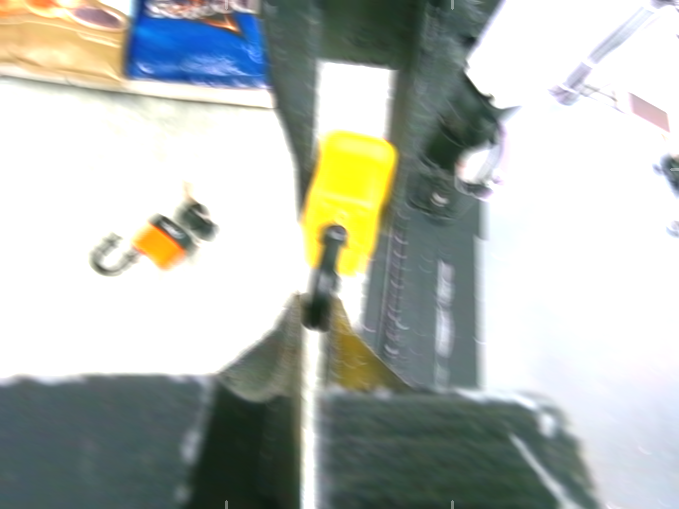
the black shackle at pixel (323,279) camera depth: 0.132 metres
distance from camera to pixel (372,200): 0.142 metres
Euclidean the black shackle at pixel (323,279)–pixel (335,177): 0.038 metres
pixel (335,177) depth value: 0.146 metres
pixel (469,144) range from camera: 0.520 metres
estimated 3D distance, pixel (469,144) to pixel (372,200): 0.426 metres
